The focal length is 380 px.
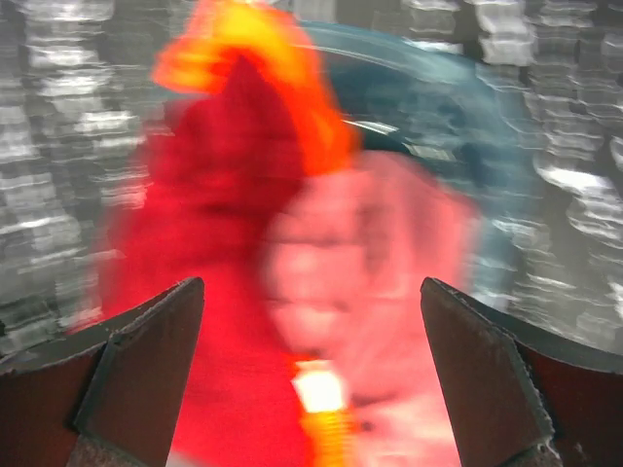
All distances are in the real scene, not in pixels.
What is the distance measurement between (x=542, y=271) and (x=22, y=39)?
536 mm

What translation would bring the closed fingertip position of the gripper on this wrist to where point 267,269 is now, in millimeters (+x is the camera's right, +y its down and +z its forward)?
(-29, 1, 98)

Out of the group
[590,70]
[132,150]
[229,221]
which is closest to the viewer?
[229,221]

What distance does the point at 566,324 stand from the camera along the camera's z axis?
29.9 centimetres

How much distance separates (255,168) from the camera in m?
0.259

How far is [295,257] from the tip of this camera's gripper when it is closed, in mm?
101

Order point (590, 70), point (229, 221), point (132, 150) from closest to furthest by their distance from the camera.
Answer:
point (229, 221) < point (590, 70) < point (132, 150)

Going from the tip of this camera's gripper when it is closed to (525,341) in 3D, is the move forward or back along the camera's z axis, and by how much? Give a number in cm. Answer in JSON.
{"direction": "back", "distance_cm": 6.5}

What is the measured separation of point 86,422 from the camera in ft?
0.240

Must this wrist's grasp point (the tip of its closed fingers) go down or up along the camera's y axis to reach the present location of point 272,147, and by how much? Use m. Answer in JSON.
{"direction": "up", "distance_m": 0.081}

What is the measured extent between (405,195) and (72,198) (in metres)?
0.333

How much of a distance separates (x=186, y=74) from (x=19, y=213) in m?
0.280

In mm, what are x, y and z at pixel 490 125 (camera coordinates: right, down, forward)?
(139, -90, 301)

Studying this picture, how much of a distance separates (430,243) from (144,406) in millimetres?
204

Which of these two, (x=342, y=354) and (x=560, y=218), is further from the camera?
(x=560, y=218)

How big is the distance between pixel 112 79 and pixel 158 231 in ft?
0.709

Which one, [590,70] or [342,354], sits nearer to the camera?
[342,354]

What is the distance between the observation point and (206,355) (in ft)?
0.789

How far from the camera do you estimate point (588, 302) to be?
29.5 cm

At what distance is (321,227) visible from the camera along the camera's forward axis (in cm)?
26.0

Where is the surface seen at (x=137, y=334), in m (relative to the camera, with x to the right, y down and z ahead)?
(-0.044, 0.024, 0.094)

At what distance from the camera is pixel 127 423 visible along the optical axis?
0.291ft

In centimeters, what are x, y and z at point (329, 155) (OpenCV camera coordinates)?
(1.0, -5.7, 26.4)

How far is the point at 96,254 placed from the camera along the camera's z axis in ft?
1.255

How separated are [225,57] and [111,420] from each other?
0.742 ft

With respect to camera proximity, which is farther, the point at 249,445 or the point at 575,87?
the point at 575,87

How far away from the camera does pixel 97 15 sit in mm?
364
